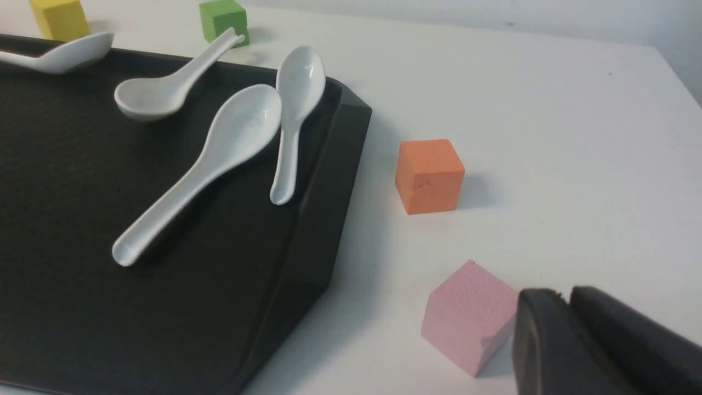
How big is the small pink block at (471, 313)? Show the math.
True size ≈ 4.4 cm
Endpoints: (441, 351), (499, 280)
Size in the image = √((499 - 441)² + (351 - 280)²) = 92 px
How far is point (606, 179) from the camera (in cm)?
34.0
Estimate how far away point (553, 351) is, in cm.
9.3
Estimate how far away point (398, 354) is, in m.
0.237
